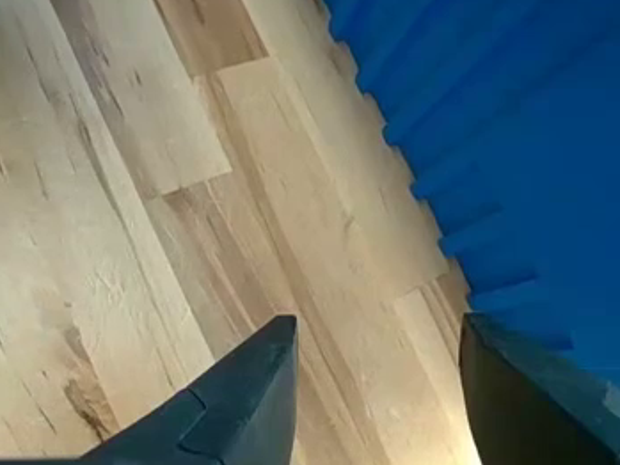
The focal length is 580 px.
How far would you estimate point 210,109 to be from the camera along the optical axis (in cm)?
27.6

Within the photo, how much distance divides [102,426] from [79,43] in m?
0.167

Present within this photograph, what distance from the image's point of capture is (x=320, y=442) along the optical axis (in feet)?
0.821

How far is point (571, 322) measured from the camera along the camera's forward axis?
22.9 cm

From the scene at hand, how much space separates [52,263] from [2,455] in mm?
73

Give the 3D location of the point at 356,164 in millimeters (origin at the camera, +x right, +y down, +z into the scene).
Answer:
(24, -35, 293)

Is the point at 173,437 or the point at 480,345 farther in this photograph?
the point at 480,345

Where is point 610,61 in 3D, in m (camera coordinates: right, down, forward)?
(0.087, -0.050, 0.165)

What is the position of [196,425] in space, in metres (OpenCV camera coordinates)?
(-0.013, 0.022, 0.065)

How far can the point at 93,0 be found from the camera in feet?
0.894

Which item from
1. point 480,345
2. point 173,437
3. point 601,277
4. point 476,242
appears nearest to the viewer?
point 173,437

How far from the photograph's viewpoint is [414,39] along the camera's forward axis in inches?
9.85

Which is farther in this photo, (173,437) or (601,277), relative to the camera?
(601,277)

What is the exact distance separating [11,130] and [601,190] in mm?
230

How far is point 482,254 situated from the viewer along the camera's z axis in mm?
269

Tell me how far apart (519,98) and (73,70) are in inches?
7.48

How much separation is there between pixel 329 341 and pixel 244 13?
170mm

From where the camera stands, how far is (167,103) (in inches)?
10.63

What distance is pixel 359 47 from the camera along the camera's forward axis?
0.298 meters

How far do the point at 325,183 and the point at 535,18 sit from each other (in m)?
0.128

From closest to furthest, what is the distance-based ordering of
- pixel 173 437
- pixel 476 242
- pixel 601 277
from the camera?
pixel 173 437
pixel 601 277
pixel 476 242

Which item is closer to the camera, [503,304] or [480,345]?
[480,345]

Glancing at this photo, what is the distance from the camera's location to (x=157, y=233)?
0.253 m
